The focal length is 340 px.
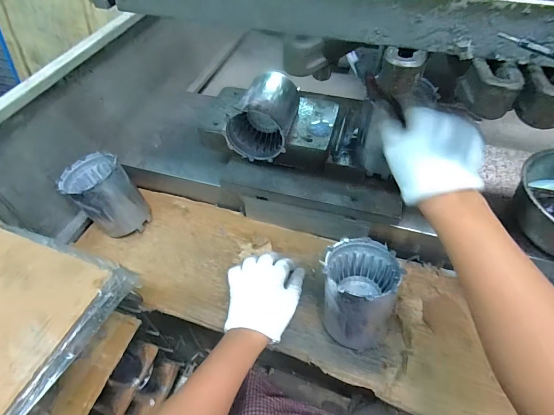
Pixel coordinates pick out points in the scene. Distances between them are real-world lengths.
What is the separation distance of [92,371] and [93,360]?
15 mm

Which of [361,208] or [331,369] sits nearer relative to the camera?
[331,369]

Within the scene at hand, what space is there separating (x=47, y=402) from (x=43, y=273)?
0.173m

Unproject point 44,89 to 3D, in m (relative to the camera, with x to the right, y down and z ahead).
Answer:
(-0.339, -0.172, 0.493)

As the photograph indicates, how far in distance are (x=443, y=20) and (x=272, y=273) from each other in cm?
36.2

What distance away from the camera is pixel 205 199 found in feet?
2.074

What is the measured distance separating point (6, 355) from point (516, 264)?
0.496 metres

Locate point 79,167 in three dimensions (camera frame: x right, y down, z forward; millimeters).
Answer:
(-325, -66, 557)

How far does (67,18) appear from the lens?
1.363 metres

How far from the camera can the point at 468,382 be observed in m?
0.432

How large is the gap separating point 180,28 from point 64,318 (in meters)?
0.693

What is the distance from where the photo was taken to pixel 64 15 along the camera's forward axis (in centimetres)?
135.6

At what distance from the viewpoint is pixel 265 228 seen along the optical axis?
0.587 metres

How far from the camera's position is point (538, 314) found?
265 millimetres

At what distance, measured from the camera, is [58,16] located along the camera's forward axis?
137.6cm

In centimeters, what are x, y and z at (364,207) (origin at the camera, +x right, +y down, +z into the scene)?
(13.2, 0.0, 50.8)

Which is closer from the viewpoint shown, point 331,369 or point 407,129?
point 407,129

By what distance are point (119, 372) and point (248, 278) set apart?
0.926ft

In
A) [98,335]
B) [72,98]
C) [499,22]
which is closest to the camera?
[499,22]

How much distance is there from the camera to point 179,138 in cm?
66.2

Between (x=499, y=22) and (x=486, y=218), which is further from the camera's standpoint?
(x=486, y=218)

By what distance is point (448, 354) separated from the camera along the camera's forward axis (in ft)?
1.490

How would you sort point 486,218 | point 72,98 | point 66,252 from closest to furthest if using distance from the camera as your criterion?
point 486,218, point 66,252, point 72,98
